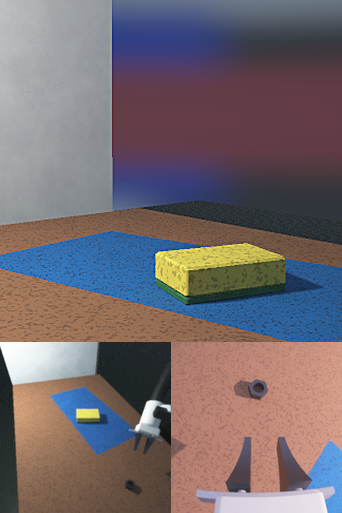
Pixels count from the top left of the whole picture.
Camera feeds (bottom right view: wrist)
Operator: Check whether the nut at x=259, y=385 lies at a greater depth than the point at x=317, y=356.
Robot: Nope.
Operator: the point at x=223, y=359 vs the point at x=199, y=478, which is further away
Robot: The point at x=223, y=359.
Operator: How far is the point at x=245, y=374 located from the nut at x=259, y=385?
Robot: 3.1 centimetres.
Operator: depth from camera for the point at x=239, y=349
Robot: 22.2 centimetres.
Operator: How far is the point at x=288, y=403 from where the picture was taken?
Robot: 21.7 centimetres.
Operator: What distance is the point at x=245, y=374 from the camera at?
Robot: 21.5 centimetres.
